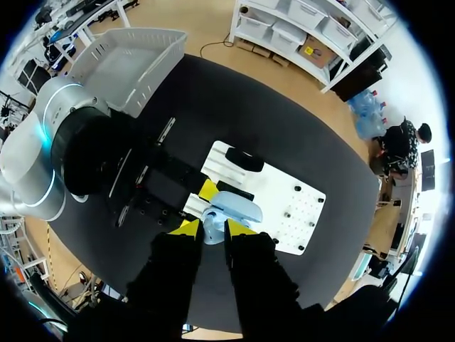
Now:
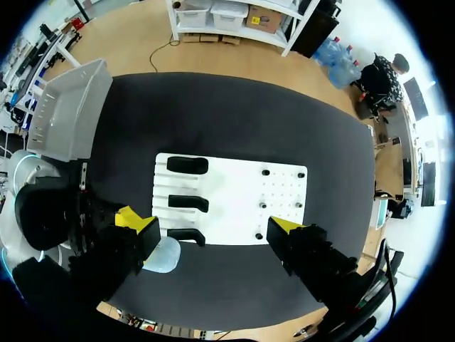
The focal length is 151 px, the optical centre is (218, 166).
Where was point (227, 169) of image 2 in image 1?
[270, 175]
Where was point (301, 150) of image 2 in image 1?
[326, 180]
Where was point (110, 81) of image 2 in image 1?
[181, 56]
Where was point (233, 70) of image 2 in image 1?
[274, 89]
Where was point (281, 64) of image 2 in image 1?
[317, 99]
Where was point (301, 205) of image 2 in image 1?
[313, 225]
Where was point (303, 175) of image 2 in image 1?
[322, 201]
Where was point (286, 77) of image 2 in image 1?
[319, 112]
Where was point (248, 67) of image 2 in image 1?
[288, 91]
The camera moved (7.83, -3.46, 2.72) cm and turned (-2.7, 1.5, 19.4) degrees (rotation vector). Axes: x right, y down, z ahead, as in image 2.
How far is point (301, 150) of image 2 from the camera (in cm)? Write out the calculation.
In image 1: (326, 180)
Lens distortion: too large to triangulate
Depth ≈ 28.4 cm
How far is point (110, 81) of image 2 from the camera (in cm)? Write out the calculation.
In image 1: (181, 56)
Lens distortion: too large to triangulate
Depth ≈ 26.1 cm
